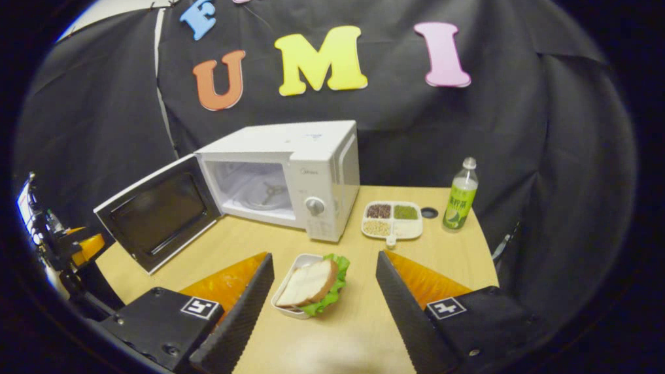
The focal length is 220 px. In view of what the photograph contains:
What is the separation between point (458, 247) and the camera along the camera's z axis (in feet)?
1.41

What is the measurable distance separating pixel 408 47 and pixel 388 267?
2.627ft

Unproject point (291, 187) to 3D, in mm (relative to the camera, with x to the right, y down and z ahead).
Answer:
(-88, 1, 448)

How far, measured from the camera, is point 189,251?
475 mm

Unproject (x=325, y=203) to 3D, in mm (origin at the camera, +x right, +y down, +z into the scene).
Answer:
(-13, 40, 437)

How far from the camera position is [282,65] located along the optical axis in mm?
688

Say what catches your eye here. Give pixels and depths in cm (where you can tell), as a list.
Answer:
- small white tray [303, 263]
- green bottle [460, 202]: 42.6 cm

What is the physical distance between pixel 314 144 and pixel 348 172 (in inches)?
4.90

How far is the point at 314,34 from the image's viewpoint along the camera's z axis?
0.61 metres

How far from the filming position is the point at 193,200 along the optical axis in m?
0.50

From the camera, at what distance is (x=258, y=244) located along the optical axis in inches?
19.48

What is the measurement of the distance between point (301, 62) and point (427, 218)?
0.78 meters

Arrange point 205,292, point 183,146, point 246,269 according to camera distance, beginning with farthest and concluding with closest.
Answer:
point 183,146, point 246,269, point 205,292

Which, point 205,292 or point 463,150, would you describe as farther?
point 463,150

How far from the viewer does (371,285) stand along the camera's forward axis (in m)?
0.38

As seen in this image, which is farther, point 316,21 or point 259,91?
point 259,91

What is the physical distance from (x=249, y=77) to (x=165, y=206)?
683mm

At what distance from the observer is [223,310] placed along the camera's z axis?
6.9 centimetres
